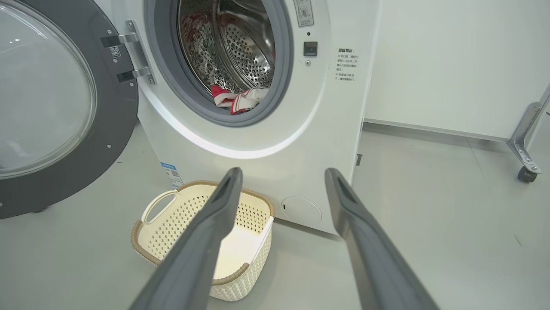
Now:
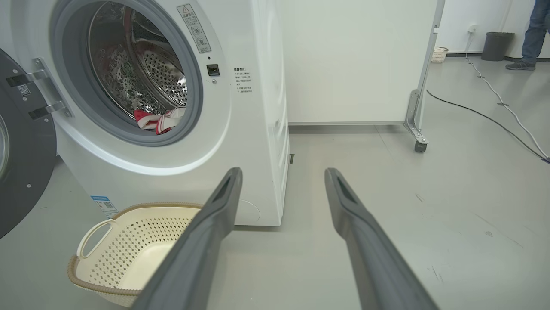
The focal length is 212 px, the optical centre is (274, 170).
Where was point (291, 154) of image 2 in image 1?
[359, 154]
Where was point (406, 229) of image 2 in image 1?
[495, 275]
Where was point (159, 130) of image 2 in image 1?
[234, 109]
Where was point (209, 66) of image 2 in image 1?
[306, 44]
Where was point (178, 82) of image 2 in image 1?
[255, 60]
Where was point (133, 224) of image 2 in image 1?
[194, 198]
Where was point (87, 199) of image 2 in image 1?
[155, 162]
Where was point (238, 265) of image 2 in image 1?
[287, 266]
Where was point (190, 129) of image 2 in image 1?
[269, 113]
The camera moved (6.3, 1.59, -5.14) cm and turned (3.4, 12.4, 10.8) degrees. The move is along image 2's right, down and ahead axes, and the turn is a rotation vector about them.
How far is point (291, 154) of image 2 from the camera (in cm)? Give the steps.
In image 1: (359, 154)
Lens distortion: small
Corrected for the turn = (359, 154) rotated by (-3.4, -12.4, -10.8) degrees = (306, 157)
Disparity in x = 306 - 291 = 15 px
Pixels from centre = 306 - 274 = 32 px
Depth = (focal length × move right - pixels from centre × move ahead) / disparity = (212 × 6.3 - 32 × (-5.14)) / 15 = (1335.6 - (-164.48)) / 15 = 1500.08 / 15 = 100.0 cm
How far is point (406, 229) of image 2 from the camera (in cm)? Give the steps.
In image 1: (495, 275)
Lens distortion: too large to triangulate
Depth by eye ≈ 60.7 cm
